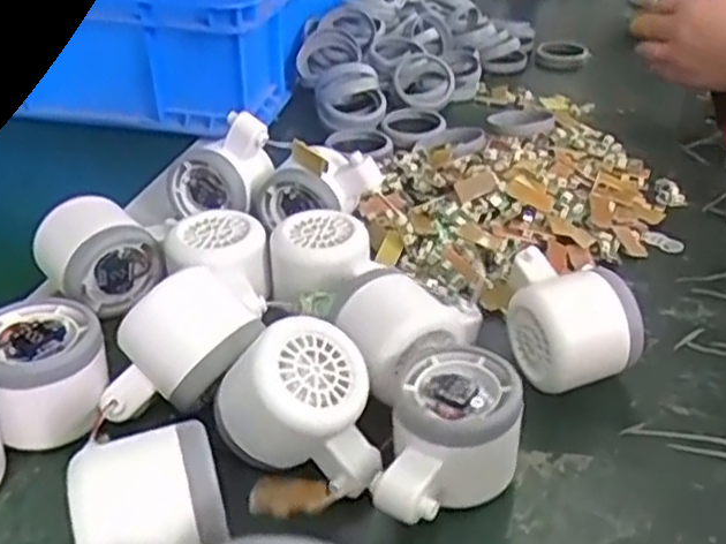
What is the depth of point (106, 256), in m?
0.45
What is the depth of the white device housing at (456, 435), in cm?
36.7
